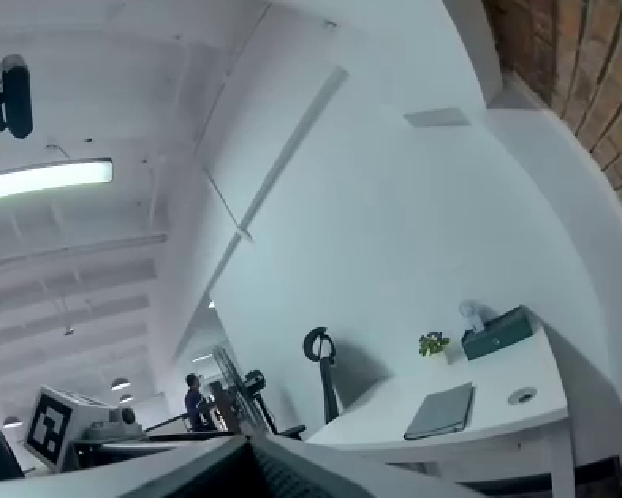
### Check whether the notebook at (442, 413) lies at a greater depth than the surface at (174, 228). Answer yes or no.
No

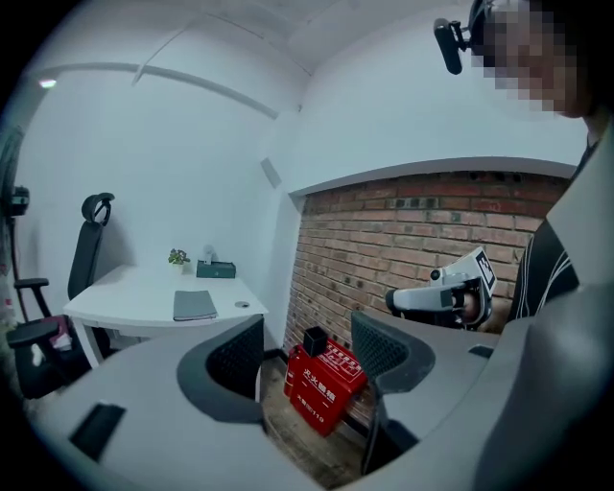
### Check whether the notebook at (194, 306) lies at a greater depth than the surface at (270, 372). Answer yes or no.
No

